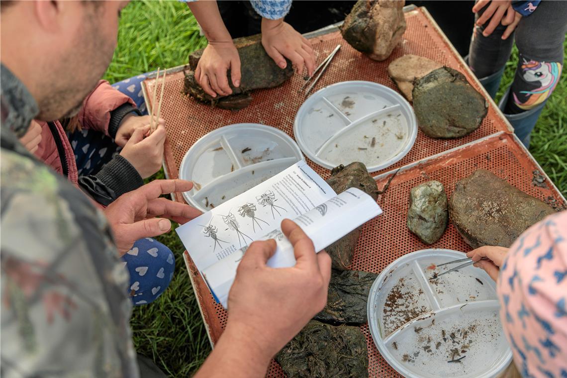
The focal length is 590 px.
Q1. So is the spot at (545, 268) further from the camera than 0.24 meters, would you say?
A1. yes

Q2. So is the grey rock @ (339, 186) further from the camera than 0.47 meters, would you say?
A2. yes

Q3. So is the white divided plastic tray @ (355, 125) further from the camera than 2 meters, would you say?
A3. no

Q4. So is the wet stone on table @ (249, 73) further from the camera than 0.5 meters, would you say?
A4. yes

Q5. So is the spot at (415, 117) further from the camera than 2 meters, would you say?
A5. no

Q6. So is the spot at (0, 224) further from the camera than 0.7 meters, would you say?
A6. no

